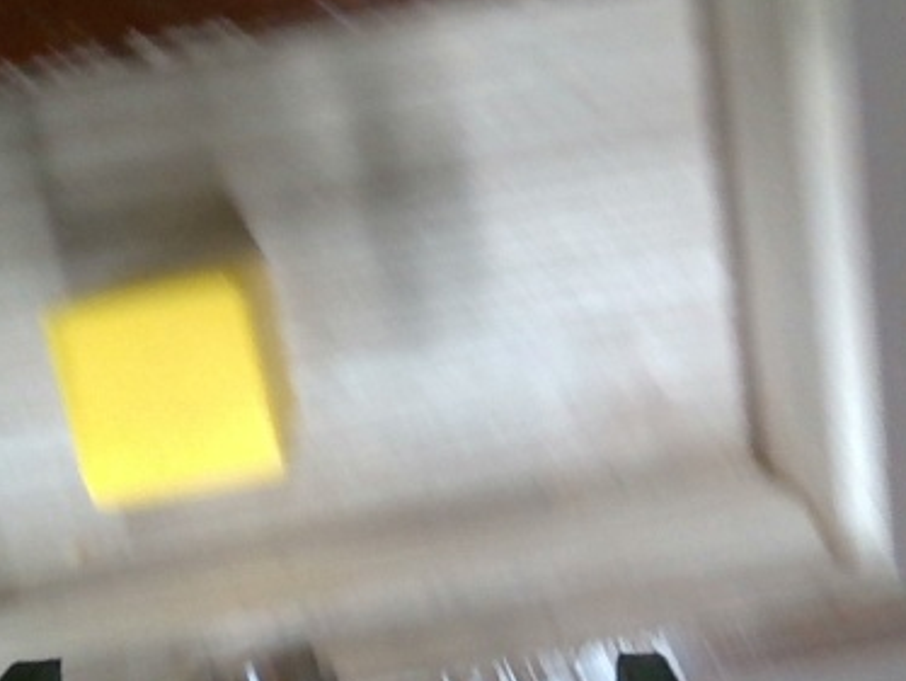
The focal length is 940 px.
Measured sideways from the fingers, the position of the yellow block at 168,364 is 54 mm to the left.
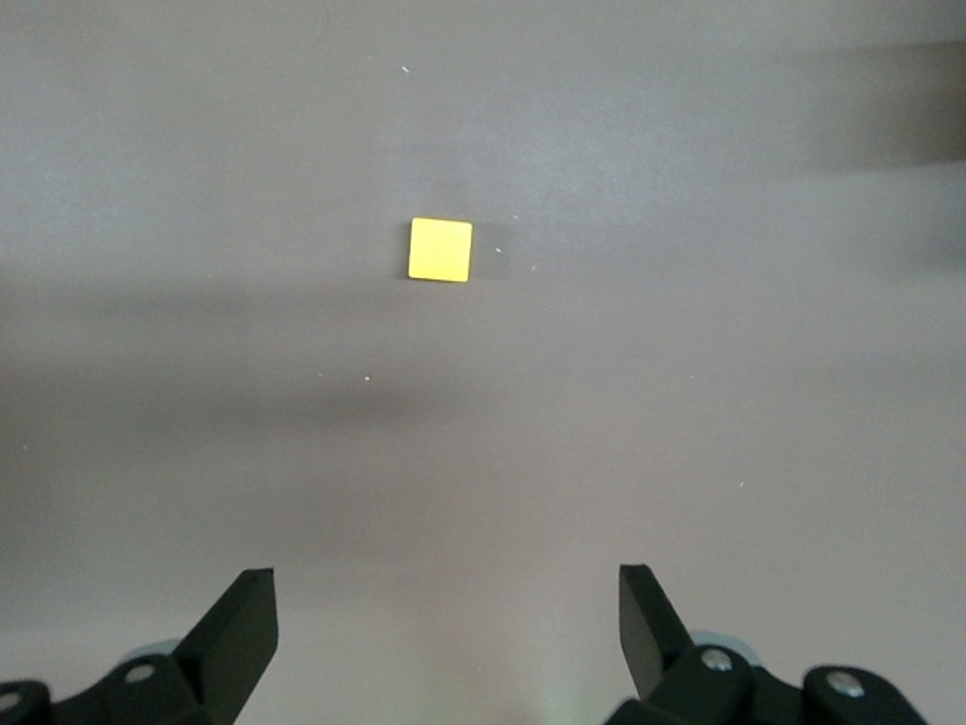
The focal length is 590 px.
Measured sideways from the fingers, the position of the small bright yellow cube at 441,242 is 23 mm to the left.
